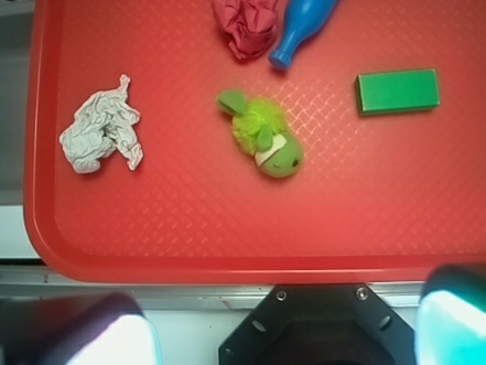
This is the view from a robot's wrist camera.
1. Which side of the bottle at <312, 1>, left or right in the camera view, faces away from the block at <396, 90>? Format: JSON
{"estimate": "left"}
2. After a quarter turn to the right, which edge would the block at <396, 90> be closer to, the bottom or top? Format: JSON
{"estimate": "bottom"}
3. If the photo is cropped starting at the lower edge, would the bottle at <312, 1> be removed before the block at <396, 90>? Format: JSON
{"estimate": "no"}
